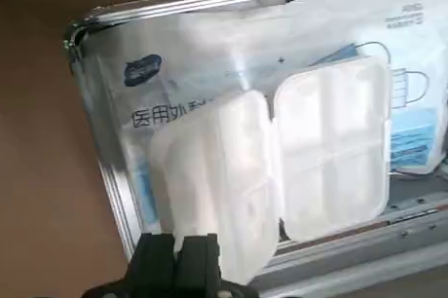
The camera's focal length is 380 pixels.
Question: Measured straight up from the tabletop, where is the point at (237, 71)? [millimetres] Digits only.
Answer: 87

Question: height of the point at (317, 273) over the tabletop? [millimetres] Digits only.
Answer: 124

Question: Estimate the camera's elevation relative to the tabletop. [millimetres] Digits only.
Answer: 305

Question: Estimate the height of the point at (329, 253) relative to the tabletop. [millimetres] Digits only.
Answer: 124

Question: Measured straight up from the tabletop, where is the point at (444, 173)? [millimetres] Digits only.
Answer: 99

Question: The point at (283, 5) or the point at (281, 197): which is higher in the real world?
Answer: point at (281, 197)

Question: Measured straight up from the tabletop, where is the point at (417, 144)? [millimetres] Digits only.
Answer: 101

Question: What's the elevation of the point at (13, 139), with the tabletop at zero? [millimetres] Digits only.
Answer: 0

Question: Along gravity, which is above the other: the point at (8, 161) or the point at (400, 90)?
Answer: point at (400, 90)

